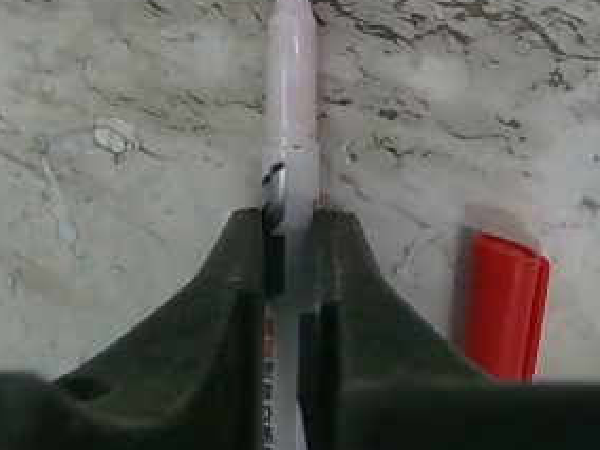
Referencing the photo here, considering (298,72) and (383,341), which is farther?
(298,72)

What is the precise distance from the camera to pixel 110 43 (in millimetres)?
145

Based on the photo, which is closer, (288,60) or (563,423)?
(563,423)

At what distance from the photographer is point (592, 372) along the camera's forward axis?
158 mm

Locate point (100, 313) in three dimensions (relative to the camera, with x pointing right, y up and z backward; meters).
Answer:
(-0.038, -0.016, -0.163)

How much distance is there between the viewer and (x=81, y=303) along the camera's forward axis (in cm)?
16.3

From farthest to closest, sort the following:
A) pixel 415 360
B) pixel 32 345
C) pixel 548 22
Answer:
pixel 32 345
pixel 548 22
pixel 415 360

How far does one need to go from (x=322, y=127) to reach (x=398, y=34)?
0.021 meters

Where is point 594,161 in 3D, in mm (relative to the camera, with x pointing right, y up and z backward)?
(52, 11, -145)

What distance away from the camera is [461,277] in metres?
0.154

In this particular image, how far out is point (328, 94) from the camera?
0.145 m

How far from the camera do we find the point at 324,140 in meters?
0.148

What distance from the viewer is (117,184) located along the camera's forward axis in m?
0.154

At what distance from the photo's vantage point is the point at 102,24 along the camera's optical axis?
14.4cm

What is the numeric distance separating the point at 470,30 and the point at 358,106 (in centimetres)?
2.3

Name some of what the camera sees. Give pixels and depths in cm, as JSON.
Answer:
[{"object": "thin silver-grey pen", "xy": [290, 68], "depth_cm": 13.9}, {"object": "red cap", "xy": [505, 307], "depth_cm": 14.7}]

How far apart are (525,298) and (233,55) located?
0.066 metres
